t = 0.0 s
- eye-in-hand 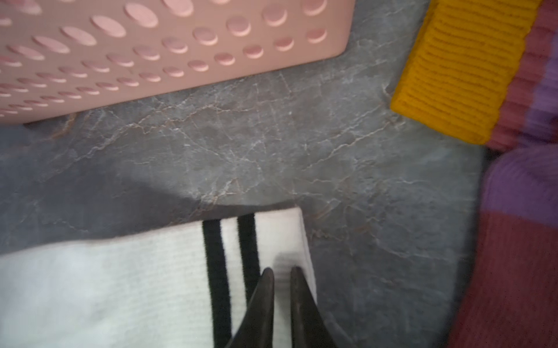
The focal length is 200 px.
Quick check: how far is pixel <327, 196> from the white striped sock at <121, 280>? Approximately 13.4 centimetres.
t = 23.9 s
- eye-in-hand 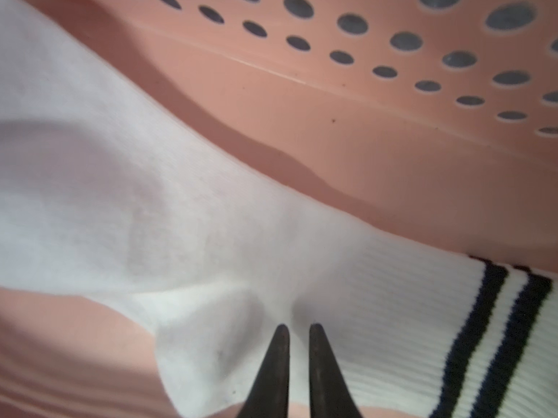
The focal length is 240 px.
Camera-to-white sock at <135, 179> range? The camera is 9.4 centimetres from the white sock at <135, 179>.
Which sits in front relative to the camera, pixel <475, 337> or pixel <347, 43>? Pretty sure it's pixel <347, 43>.
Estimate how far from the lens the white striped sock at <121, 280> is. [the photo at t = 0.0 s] Roughly 12.0 centimetres.
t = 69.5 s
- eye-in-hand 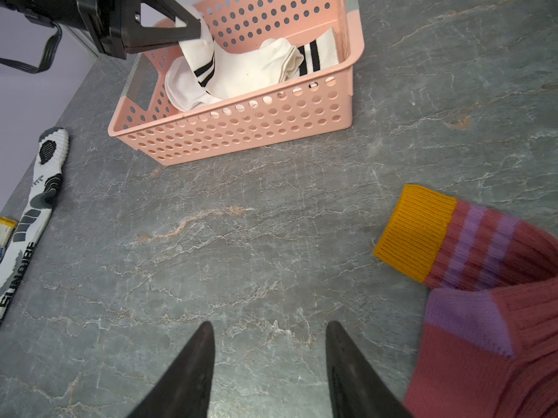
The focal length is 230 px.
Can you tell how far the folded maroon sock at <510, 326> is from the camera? 15.5 centimetres.
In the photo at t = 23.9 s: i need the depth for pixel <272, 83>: Approximately 9.9 centimetres.
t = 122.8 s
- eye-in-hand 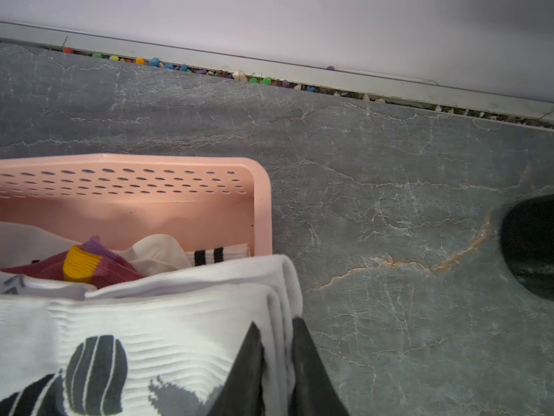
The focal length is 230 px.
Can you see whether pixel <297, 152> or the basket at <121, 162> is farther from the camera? Farther: pixel <297, 152>
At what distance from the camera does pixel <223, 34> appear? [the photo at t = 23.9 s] 8.8 centimetres from the camera.
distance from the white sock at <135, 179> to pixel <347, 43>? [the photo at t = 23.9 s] Close to 8.5 centimetres.
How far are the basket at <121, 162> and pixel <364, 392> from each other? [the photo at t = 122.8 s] I get 26.0 centimetres.
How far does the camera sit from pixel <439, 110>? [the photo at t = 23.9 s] It's roughly 8.4 centimetres from the lens.
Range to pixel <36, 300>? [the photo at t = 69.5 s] It's about 32.8 centimetres away.
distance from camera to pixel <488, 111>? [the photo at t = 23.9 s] Estimated at 7.5 centimetres.
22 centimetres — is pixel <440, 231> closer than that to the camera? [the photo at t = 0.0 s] Yes
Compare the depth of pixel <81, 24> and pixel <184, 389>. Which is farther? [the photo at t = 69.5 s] It's pixel <81, 24>.
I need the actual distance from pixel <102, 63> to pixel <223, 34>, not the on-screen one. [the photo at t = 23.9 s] Roughly 4.5 centimetres in a straight line.
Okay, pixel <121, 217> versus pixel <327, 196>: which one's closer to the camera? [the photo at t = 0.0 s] That would be pixel <327, 196>.
